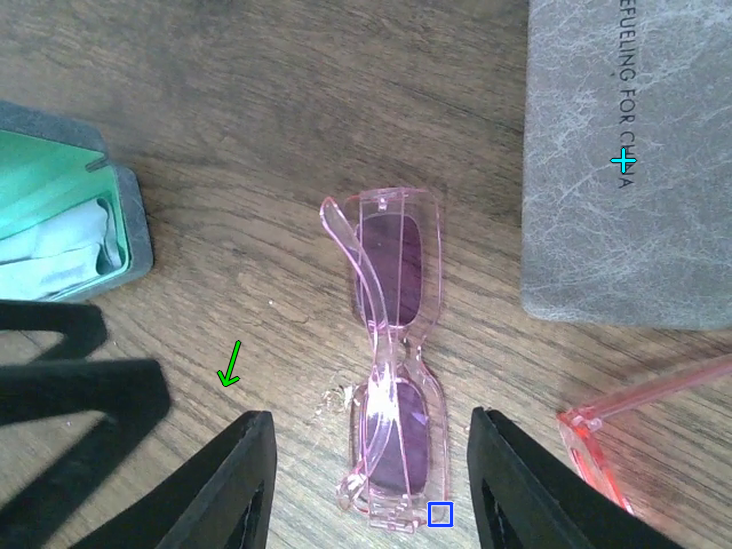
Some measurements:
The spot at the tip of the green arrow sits 23.7 cm from the camera.
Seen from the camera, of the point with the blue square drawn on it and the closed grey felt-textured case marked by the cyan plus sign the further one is the point with the blue square drawn on it.
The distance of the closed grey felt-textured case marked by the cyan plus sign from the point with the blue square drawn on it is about 16.1 cm.
